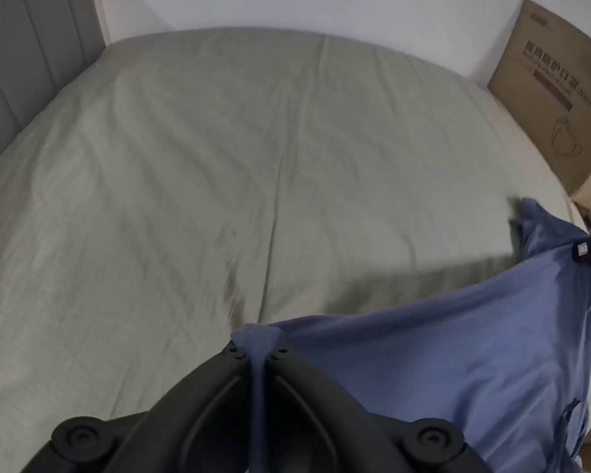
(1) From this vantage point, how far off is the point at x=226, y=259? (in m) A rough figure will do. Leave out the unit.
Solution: 0.22
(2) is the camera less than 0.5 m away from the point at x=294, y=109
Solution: Yes
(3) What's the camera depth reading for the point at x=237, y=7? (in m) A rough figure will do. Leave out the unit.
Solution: 0.55
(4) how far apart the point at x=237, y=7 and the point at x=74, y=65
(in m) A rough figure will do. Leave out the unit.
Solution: 0.52
